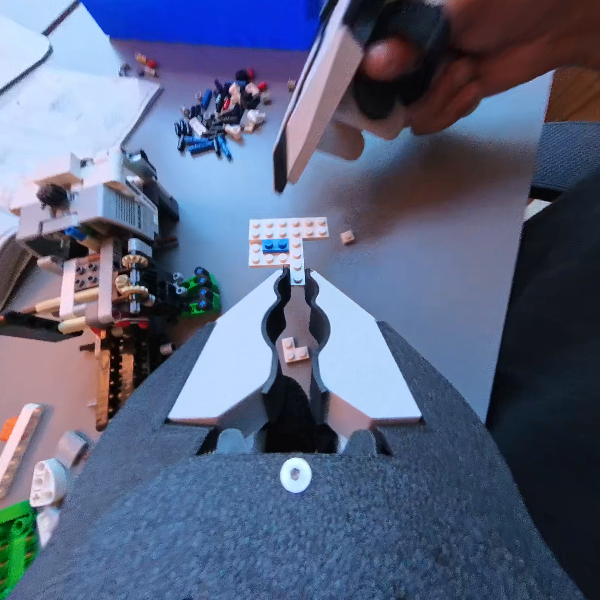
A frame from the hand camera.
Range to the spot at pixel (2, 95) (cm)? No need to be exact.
30 centimetres

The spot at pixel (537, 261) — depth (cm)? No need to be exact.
17 centimetres

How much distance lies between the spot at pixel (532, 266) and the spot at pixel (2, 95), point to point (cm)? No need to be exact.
57 centimetres

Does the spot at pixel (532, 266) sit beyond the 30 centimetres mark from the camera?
No

